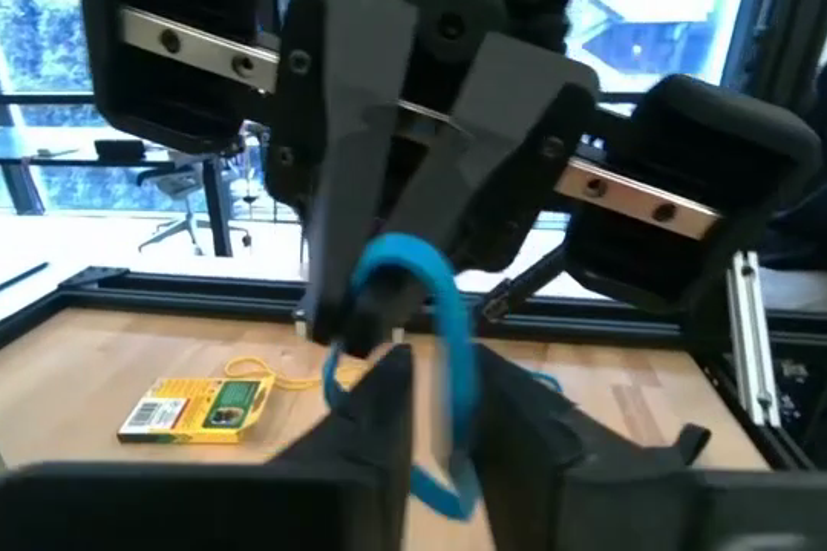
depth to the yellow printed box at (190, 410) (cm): 41.5
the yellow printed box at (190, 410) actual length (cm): 11.1
